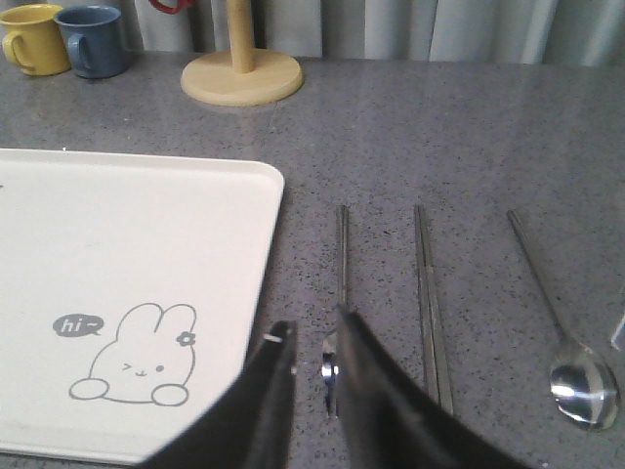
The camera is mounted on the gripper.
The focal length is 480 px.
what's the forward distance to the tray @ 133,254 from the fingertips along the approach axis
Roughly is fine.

23 cm

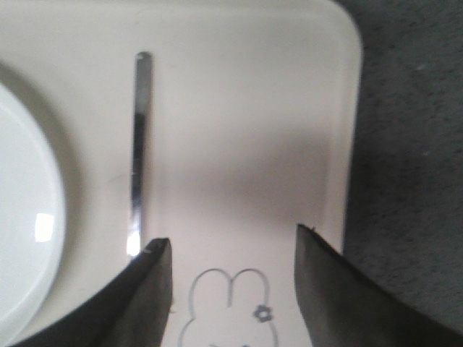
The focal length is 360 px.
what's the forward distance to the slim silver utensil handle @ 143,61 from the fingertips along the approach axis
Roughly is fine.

12 cm

